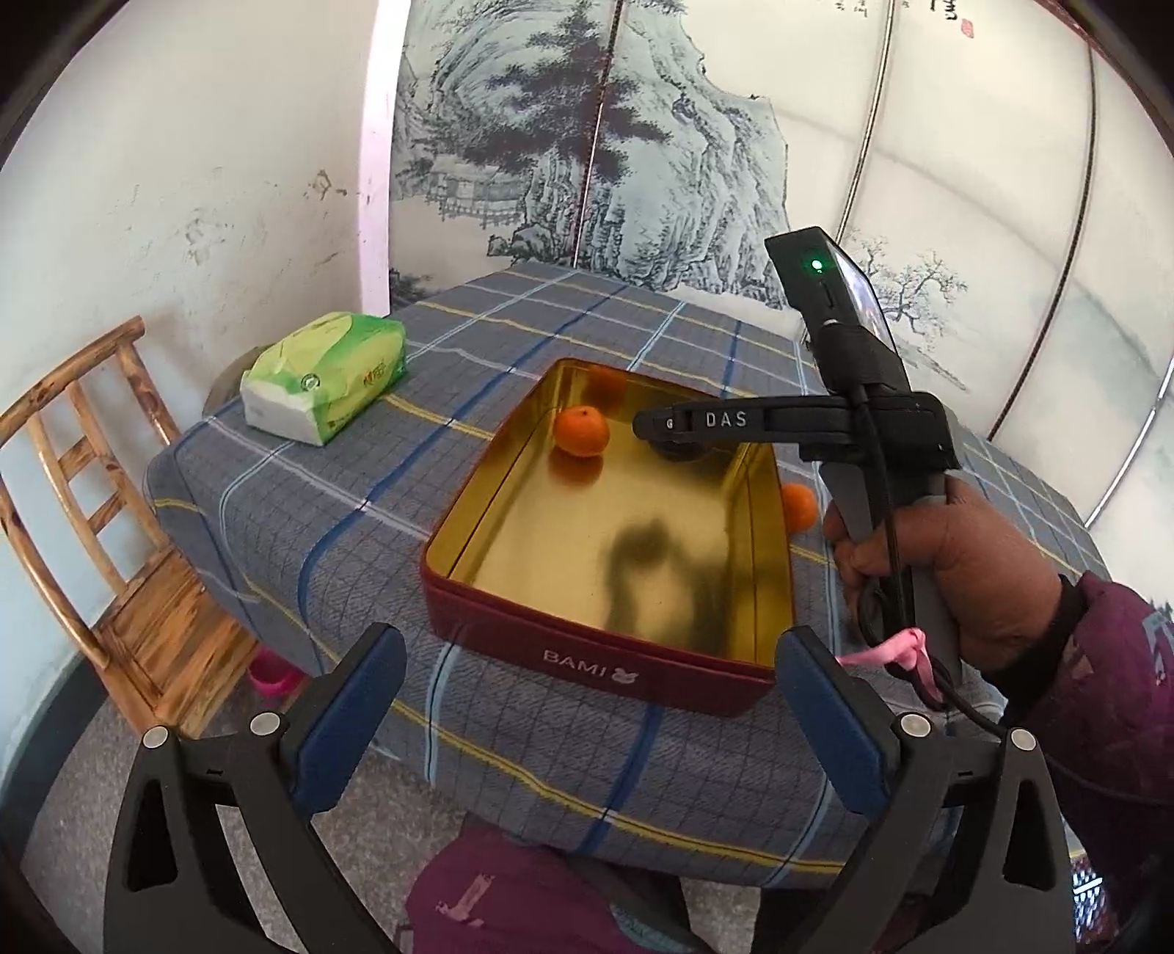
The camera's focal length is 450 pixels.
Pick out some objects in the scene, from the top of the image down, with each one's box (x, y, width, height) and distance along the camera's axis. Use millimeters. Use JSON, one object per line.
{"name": "green tissue pack", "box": [241, 312, 165, 134], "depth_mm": 287}
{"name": "red gold box", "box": [421, 359, 372, 357], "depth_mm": 270}
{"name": "orange tangerine", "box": [553, 405, 57, 53], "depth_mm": 318}
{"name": "pink plastic bucket", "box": [248, 647, 57, 52], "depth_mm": 673}

